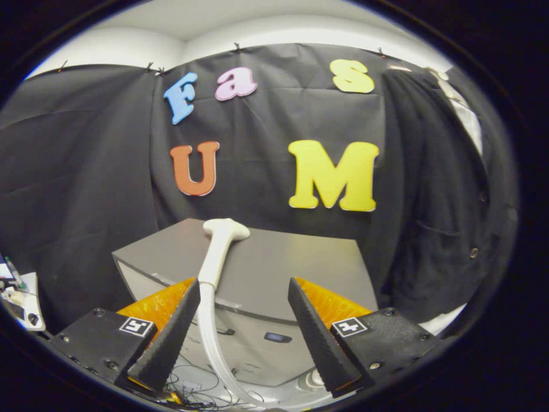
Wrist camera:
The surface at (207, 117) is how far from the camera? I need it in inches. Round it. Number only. 31
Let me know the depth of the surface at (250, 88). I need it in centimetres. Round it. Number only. 69
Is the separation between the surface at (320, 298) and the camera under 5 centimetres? Nope
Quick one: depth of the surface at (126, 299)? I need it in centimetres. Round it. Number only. 65
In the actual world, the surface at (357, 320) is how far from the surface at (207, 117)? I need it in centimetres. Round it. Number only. 98
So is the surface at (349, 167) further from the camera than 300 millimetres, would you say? Yep
